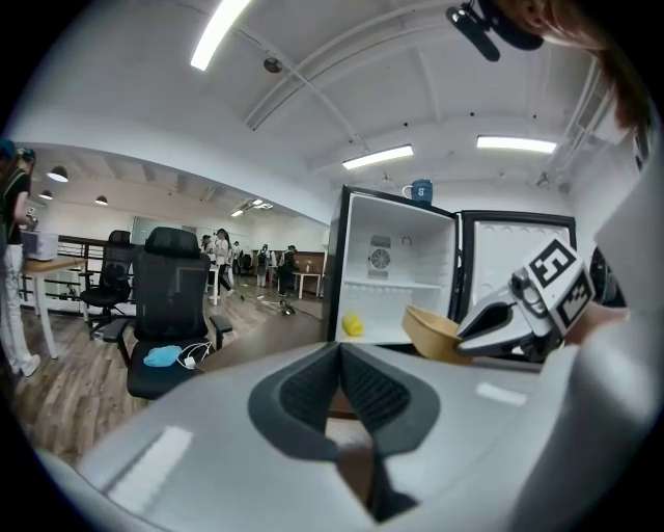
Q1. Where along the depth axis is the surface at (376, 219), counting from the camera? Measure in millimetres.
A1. 566 mm

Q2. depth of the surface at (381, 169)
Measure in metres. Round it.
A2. 3.26 m

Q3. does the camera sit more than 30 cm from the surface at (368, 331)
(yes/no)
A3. Yes

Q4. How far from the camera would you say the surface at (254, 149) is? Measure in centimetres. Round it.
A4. 246 cm

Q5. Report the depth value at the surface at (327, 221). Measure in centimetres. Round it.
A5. 443 cm

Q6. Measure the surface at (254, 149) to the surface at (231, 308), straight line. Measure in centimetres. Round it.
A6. 324 cm

